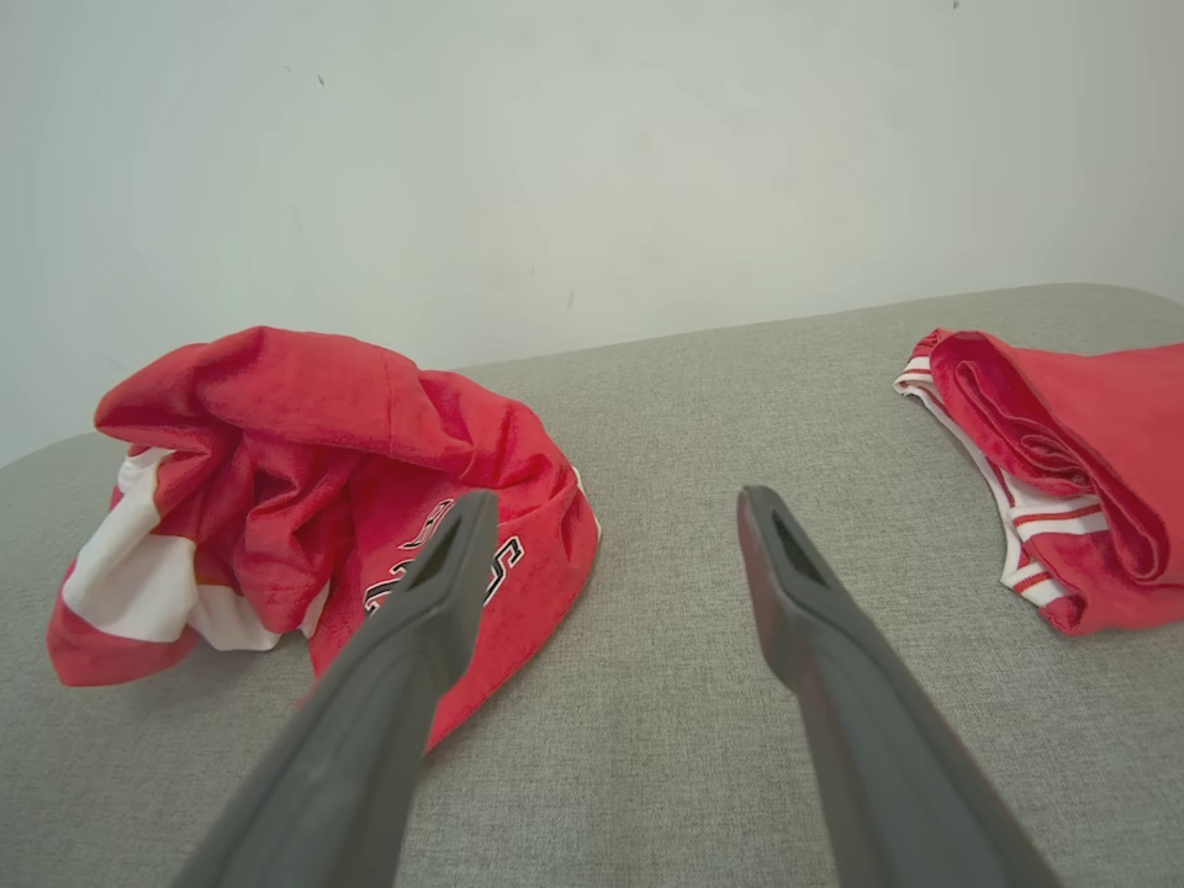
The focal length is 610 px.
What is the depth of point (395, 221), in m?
0.609
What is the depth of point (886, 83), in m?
0.519
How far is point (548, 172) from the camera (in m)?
0.576
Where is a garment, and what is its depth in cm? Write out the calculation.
Location: (311, 445)
Endpoints: (310, 657), (364, 343)
Size in pixels = √((364 − 310)² + (657 − 343)²) = 319 px
Actual size ≈ 13.0 cm
Depth = focal length × actual size ÷ size in pixels = 610 × 13.0 ÷ 319 = 24.9 cm
